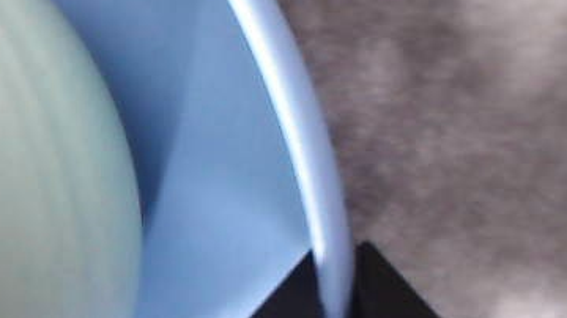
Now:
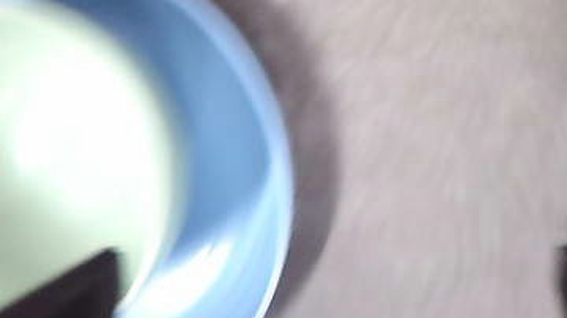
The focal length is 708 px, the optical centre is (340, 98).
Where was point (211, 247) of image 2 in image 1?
out of view
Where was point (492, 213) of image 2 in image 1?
out of view
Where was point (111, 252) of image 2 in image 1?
on the gripper
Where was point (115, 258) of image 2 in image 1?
on the gripper
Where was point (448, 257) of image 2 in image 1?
out of view
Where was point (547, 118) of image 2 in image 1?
out of view
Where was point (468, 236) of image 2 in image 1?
out of view
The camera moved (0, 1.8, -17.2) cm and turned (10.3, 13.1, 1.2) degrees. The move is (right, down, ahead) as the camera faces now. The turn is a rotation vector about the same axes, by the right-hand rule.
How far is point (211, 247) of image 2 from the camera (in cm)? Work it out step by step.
In image 1: out of view, so can't triangulate
Depth by eye: about 29.4 cm
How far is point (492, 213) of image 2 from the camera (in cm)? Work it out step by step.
In image 1: out of view, so can't triangulate
Depth by eye: about 26.8 cm
